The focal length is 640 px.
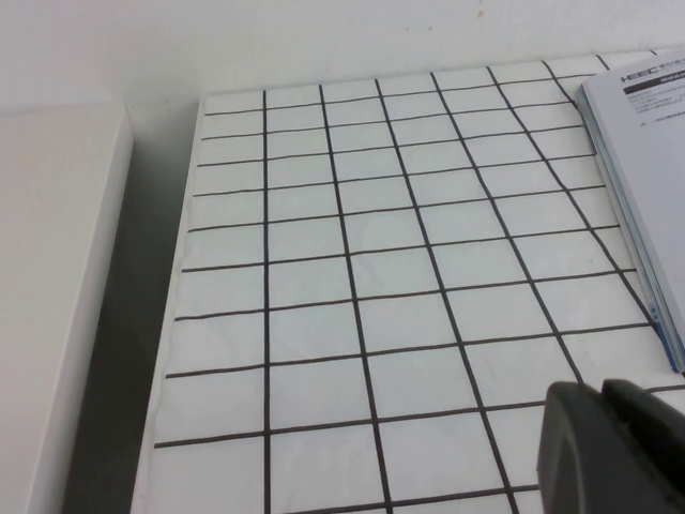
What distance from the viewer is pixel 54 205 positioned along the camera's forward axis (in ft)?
1.519

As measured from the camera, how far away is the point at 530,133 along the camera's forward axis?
505mm

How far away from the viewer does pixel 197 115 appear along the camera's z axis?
558 mm

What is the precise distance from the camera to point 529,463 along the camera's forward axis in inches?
11.32

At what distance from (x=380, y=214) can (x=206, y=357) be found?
0.515 ft

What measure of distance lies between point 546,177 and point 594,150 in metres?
0.054

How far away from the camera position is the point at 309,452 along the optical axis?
297 millimetres

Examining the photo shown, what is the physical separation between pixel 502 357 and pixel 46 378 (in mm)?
237

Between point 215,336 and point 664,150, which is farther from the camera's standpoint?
point 664,150

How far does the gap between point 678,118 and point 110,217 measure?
0.441 meters

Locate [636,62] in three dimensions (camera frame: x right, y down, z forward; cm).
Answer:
(25.7, -17.6, 56.3)

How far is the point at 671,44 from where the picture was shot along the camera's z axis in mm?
608

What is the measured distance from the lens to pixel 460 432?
11.86 inches

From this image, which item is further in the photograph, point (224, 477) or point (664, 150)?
point (664, 150)

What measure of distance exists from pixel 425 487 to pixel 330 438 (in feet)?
0.161

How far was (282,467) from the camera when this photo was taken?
0.292m

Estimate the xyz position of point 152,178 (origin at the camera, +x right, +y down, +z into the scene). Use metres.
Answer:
(-0.181, -0.085, 0.631)

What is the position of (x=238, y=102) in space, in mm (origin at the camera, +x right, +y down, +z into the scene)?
(-89, -144, 572)

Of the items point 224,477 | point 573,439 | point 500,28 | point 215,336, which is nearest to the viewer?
point 573,439

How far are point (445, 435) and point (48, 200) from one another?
1.086ft

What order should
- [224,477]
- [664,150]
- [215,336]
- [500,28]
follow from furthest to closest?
[500,28] → [664,150] → [215,336] → [224,477]

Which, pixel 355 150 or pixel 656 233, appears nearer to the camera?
pixel 656 233

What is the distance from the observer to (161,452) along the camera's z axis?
0.989 ft
